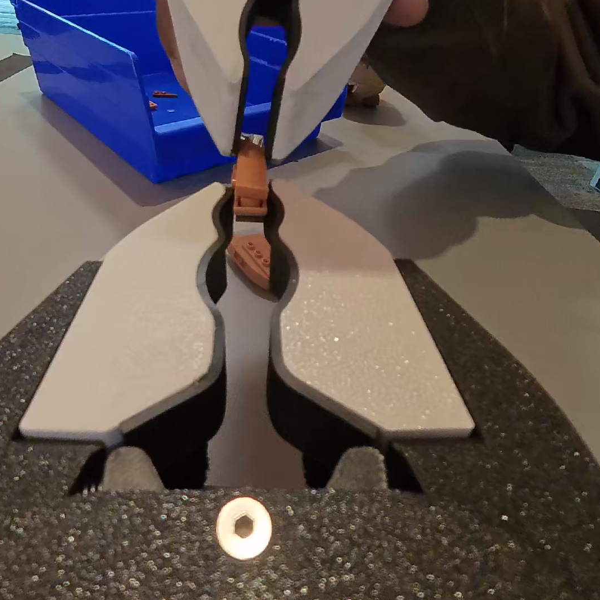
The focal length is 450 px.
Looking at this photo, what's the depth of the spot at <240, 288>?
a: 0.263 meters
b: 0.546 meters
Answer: a
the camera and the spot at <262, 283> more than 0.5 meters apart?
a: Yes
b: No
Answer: b
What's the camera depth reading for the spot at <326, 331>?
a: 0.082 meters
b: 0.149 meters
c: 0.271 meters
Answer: a
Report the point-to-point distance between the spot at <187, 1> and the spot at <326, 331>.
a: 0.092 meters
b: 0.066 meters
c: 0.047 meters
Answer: a
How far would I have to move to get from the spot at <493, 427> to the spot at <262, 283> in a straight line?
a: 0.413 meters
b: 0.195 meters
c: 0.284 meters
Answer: b
